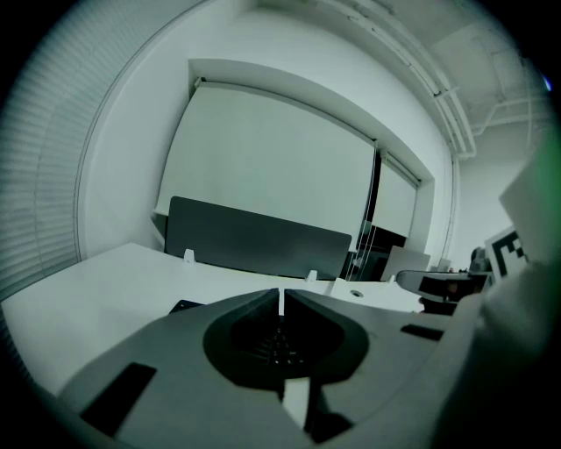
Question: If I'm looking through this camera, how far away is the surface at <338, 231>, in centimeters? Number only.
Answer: 80.1

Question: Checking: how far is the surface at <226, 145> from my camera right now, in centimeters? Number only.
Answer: 59.1

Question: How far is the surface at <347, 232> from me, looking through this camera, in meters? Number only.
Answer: 0.820

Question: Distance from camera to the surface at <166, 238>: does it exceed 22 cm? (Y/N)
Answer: Y

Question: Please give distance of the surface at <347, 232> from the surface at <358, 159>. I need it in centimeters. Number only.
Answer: 51.1

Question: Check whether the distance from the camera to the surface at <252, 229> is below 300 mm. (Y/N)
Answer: N

